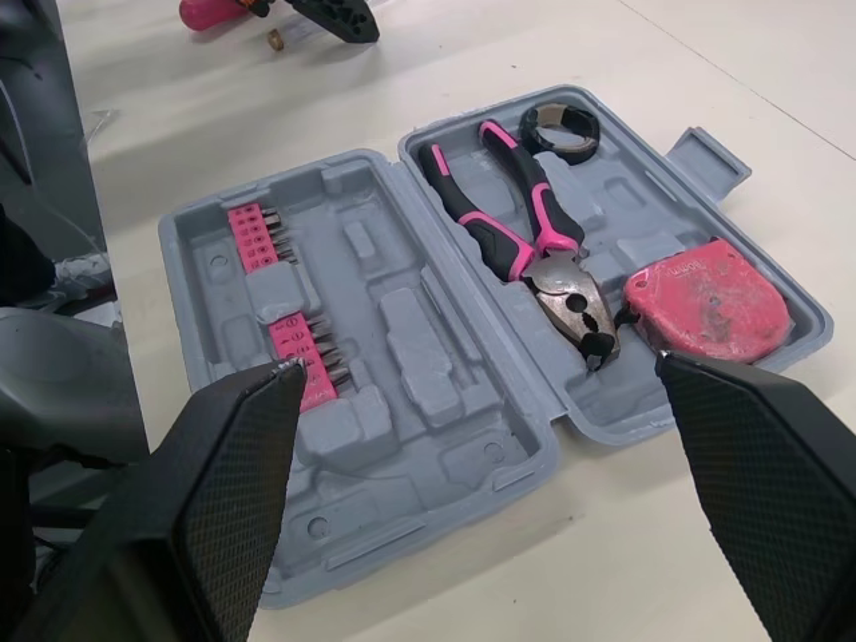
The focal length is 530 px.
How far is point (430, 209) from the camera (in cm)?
26.7
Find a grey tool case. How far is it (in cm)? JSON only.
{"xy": [435, 435], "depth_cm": 20.4}
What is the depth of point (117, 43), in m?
0.422
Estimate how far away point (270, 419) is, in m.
0.081
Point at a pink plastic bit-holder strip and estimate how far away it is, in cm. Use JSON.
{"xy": [248, 226], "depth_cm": 26.4}
